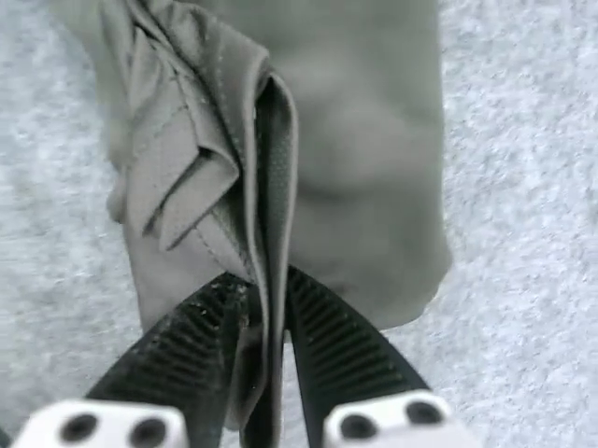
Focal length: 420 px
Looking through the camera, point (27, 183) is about 0.149 m away.
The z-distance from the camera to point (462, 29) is 0.159 m.
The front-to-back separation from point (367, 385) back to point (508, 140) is 0.094 m.
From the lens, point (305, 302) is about 0.113 m away.
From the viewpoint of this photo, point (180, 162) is 0.121 m away.
